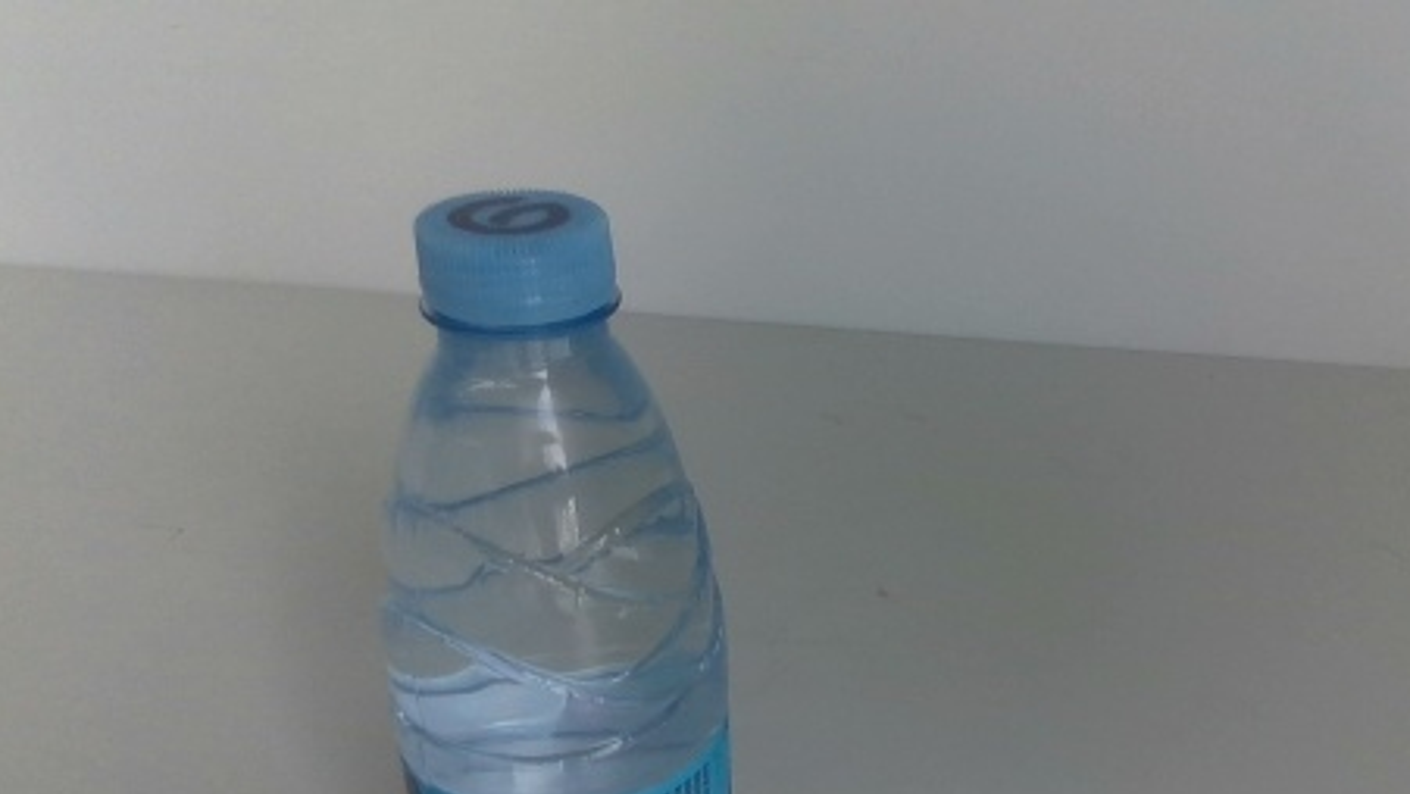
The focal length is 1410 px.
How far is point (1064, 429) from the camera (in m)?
0.577
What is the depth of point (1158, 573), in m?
0.477
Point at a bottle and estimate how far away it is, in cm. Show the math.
Position in the image: (561, 595)
Opposite edges: (381, 609), (719, 598)
Span in the image = √((719 - 381)² + (609 - 598)²) = 338 px
Physical span ≈ 6.1 cm
Depth = focal length × physical span / span in the image = 1410 × 6.1 / 338 = 25.4 cm
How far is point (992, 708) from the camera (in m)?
0.404
